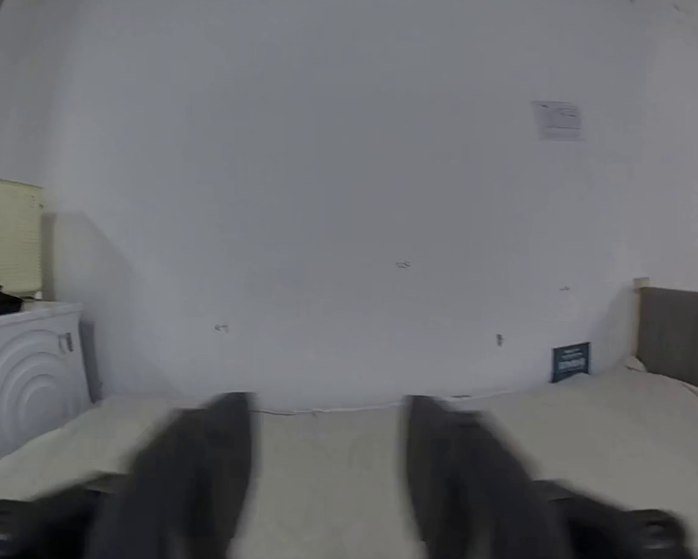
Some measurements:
**Work out how far the spot at (617,273) is from the spot at (159,395). In cm, please.**
177.6 centimetres

**Work out how far the spot at (191,250) is from the spot at (86,57). In cm, please.**
119.2 centimetres

**Work out how far the spot at (323,169) is from the spot at (53,175). In cm, please.**
129.5 centimetres

**Along the viewing direction, how far away is the spot at (86,57) in cm?**
114.0 centimetres

**From the camera's point of view, is the spot at (496,263) more than 78 centimetres away? (yes/no)**
yes

**How far into the scene is the spot at (323,169), counting from the camera in cm?**
113.6 centimetres

**The spot at (617,273) — depth in cm?**
110.8 centimetres

